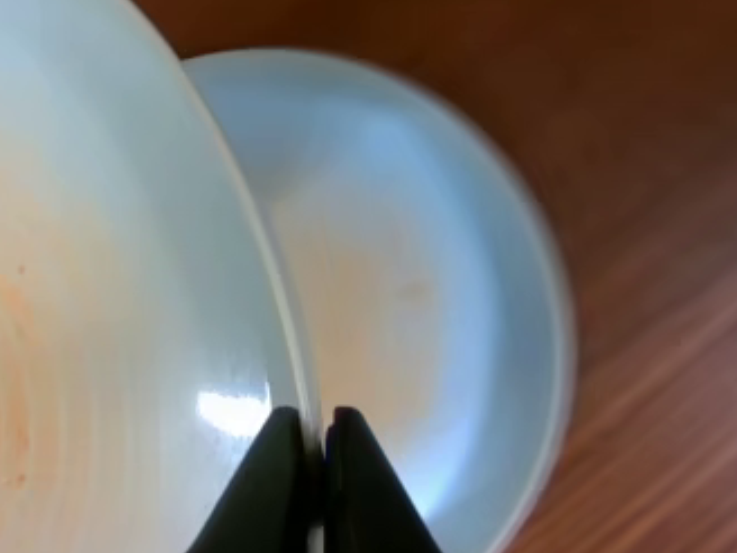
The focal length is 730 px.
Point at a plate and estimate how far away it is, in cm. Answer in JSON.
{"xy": [398, 207], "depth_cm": 24.7}
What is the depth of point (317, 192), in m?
0.250
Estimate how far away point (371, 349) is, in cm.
24.4
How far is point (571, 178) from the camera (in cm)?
24.8
